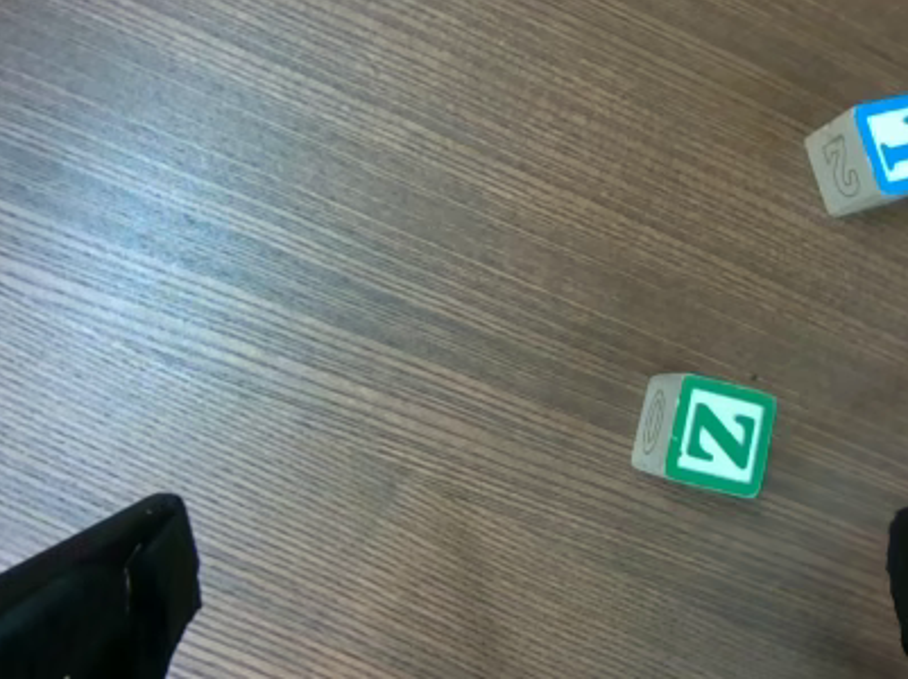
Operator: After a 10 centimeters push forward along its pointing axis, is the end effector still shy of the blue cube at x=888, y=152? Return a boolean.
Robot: True
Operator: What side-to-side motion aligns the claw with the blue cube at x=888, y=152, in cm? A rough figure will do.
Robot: Right 11 centimeters
